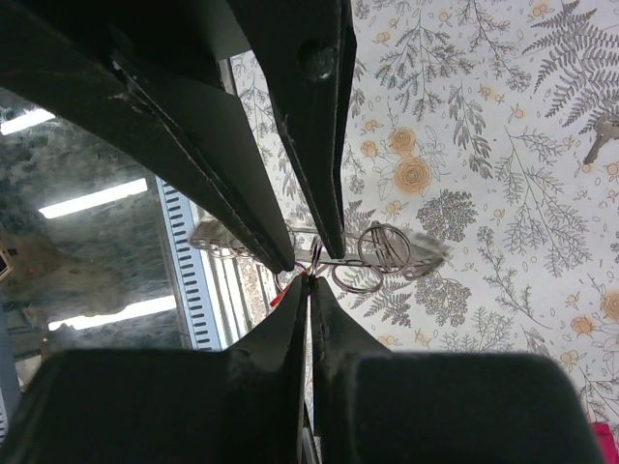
how far point [162, 338] from point [20, 187]
In cm, please. Tell me briefly.
Roughly 30.7 centimetres in a straight line.
Depth of point [221, 332] from the viewer? In cm, please. Tell me briefly.
About 48.5 centimetres.
Which is nearer to the camera, would you say: point [486, 250] or point [4, 126]? Tell me briefly.
point [486, 250]
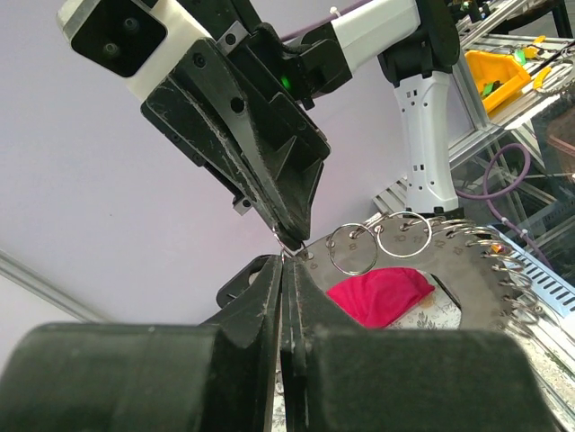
how far point [433, 335] from point [411, 301]
In cm, please. Tell me briefly.
Roughly 60.5 centimetres in a straight line.
Depth of point [455, 212] from the viewer? In cm, please. Tell me briefly.
About 49.8 centimetres.
Which is nearer to the camera, would you say: point [411, 301] or point [512, 156]? Tell me briefly.
point [411, 301]
